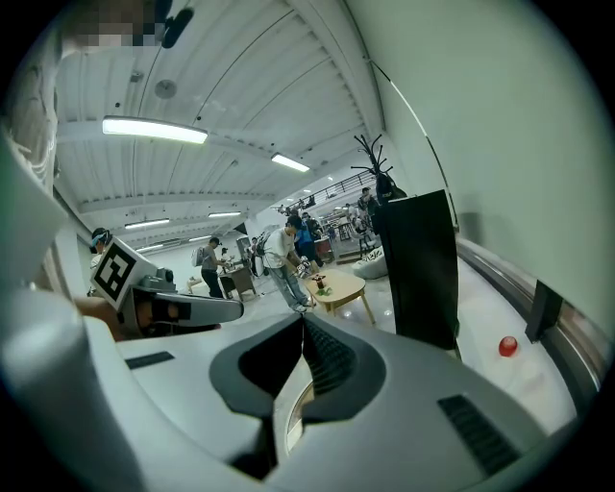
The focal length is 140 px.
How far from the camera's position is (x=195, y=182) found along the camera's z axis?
259.9cm

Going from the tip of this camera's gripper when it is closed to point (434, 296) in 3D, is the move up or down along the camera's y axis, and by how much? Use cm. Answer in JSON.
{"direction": "down", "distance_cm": 24.0}

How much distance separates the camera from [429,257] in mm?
633

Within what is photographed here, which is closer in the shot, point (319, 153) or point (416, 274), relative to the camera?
point (416, 274)

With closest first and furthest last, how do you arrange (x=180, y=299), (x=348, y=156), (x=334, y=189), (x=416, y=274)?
(x=180, y=299) → (x=416, y=274) → (x=348, y=156) → (x=334, y=189)

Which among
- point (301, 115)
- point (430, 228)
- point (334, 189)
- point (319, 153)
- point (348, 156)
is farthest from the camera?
point (334, 189)

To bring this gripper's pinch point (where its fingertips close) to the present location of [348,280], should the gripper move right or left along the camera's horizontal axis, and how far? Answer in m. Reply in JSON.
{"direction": "right", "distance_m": 0.464}

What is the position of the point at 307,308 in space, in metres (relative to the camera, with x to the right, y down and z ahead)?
(0.022, 0.960, 2.080)

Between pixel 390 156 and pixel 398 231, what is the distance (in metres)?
2.579

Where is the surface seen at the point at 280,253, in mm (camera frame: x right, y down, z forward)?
(-361, 117, 2047)

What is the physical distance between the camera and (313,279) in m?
1.824

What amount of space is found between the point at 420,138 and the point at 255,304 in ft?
11.862

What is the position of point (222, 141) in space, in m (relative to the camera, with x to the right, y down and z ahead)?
(-1.293, -1.611, 1.809)

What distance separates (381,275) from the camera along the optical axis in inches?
87.22

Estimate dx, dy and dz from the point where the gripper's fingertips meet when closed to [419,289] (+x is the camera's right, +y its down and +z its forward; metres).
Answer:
(0.652, 0.201, 0.577)

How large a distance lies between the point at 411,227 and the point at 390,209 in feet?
0.469

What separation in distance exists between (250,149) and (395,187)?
96.06 inches

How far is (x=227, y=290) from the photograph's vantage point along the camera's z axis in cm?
366.6

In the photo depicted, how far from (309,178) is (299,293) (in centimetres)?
344.4

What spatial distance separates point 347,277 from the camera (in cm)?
159.4

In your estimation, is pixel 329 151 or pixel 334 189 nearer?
pixel 329 151

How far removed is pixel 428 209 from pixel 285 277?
193.8cm

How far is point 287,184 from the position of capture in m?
4.464

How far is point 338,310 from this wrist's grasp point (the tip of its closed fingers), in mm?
1879

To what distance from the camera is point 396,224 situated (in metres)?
0.691

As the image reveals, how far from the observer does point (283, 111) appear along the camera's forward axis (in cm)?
169.9
